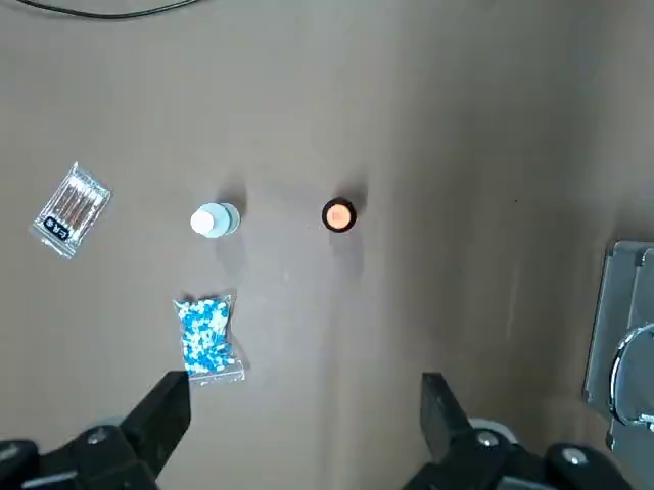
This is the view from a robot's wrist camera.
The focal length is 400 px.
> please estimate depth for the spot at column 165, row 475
about 25.1 inches
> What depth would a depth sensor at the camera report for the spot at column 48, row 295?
about 24.2 inches
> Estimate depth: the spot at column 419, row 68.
about 21.7 inches
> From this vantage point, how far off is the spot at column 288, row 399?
about 24.2 inches
